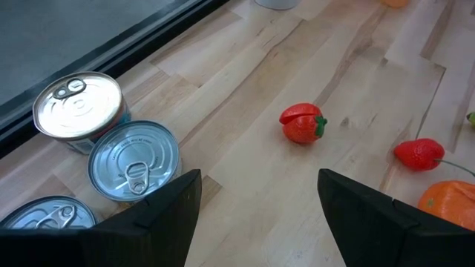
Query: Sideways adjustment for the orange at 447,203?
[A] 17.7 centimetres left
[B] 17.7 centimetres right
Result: B
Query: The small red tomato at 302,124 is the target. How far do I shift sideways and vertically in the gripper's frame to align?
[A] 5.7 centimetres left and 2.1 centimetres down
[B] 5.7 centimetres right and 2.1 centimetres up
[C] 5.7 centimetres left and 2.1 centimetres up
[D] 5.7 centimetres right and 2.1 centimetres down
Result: D
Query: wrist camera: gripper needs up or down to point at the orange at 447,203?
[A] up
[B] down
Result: B
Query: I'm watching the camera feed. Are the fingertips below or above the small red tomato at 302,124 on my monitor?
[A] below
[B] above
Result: A
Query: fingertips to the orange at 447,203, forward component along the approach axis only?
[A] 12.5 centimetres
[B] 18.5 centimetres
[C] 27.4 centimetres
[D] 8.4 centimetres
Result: D
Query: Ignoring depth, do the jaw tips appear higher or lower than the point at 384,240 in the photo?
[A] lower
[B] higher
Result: B
